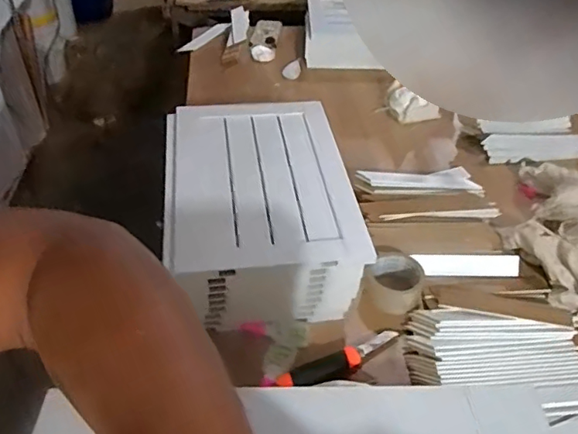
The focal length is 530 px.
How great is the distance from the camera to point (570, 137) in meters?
1.165

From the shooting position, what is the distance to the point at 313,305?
31.07 inches

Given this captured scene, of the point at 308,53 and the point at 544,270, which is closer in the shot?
the point at 544,270

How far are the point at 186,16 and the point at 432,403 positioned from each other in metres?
2.538

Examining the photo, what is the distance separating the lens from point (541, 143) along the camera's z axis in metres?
1.165

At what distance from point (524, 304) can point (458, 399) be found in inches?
23.64

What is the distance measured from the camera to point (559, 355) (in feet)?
2.502

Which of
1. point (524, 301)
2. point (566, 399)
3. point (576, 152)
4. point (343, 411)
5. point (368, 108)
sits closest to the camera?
point (343, 411)

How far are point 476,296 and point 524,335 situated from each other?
0.093 m

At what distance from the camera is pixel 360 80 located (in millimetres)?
1404

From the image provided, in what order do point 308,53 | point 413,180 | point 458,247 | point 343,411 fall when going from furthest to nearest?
1. point 308,53
2. point 413,180
3. point 458,247
4. point 343,411

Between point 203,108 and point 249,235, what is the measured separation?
14.40 inches

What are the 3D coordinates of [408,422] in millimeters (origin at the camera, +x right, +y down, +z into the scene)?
(65, 112, 287)

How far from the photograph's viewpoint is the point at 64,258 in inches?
11.04

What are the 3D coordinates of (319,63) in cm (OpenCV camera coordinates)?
(8.5, -41.9, 145.0)

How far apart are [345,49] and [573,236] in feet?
2.698

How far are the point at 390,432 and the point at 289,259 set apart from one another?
0.445 m

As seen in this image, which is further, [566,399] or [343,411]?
[566,399]

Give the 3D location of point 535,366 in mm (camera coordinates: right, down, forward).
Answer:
(354, 215, 752)

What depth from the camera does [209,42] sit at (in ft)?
5.090

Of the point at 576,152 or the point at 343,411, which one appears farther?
the point at 576,152

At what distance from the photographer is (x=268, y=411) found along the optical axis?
0.289m

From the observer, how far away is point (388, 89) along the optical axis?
133.3 cm
